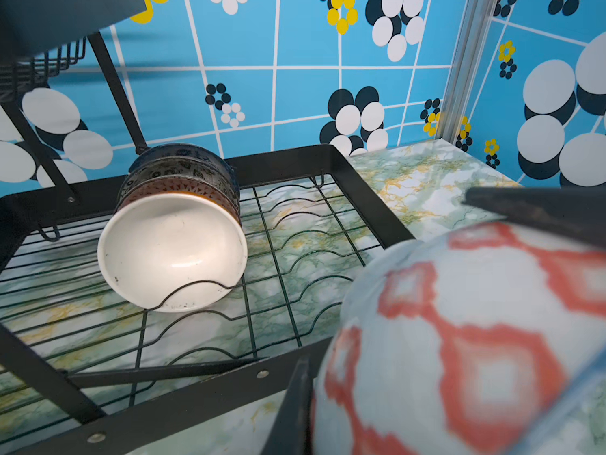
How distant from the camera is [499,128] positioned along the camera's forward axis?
0.52m

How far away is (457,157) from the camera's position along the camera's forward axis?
523mm

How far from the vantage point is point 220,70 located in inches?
16.28

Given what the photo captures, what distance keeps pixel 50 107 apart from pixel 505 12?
72.4 cm

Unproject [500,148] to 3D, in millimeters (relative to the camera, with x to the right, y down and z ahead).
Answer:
(403, -152, 523)

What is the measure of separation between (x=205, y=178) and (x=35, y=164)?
318 millimetres

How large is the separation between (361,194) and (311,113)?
0.23m

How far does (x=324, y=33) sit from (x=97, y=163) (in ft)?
1.31

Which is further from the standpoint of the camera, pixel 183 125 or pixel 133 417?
pixel 183 125

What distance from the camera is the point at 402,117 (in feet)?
1.86

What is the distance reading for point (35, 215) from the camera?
1.203 ft

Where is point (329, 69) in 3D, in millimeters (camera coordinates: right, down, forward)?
(48, -257, 464)

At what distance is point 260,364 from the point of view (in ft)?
0.59

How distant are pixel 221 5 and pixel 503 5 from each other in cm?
48.0

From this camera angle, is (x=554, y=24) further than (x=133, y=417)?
Yes

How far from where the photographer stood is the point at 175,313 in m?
0.29

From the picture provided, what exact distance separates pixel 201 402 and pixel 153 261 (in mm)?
146

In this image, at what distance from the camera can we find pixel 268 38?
410 mm

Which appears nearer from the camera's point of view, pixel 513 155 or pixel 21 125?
pixel 21 125

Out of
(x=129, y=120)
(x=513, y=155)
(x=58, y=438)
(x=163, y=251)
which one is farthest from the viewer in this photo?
(x=513, y=155)

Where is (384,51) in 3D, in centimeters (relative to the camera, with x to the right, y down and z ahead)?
(14.8, -29.8, 47.6)

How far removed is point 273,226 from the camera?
0.38m

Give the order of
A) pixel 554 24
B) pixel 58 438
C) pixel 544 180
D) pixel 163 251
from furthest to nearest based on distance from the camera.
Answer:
pixel 544 180 > pixel 554 24 > pixel 163 251 > pixel 58 438
